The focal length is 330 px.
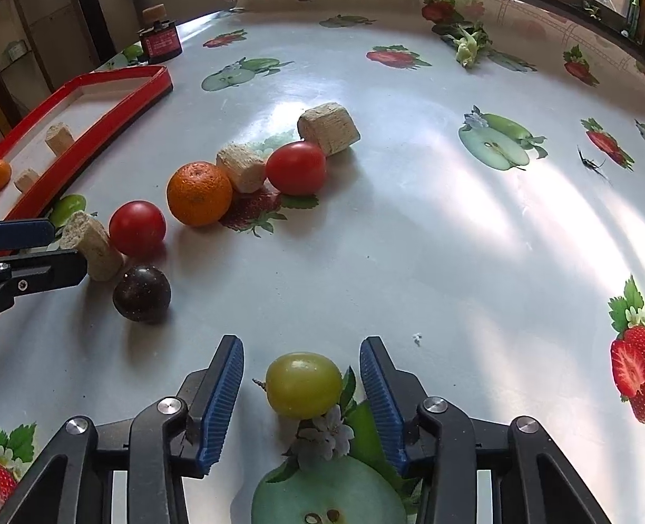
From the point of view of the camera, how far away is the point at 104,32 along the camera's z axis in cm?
119.1

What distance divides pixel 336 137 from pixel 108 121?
211mm

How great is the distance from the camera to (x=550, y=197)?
0.185m

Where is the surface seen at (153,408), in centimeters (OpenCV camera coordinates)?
(-4.4, 3.9, 7.1)

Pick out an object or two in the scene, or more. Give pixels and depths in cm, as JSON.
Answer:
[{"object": "green grape", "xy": [303, 385], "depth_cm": 10.5}]

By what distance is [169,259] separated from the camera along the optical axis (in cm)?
16.3

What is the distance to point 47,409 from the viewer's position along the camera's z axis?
0.363ft

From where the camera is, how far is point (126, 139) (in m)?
0.242

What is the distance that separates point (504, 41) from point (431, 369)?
21.56 inches

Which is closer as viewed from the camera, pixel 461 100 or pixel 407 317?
pixel 407 317

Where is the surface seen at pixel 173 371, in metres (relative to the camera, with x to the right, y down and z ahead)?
(-0.066, 0.049, 0.128)

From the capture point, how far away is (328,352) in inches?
5.28

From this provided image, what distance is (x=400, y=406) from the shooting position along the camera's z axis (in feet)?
0.260

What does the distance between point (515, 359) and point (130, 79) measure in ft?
1.477

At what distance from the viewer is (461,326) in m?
0.138

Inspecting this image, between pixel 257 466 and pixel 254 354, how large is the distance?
49 millimetres

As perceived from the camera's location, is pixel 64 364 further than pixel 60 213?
No

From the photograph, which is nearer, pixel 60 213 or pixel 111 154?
pixel 60 213
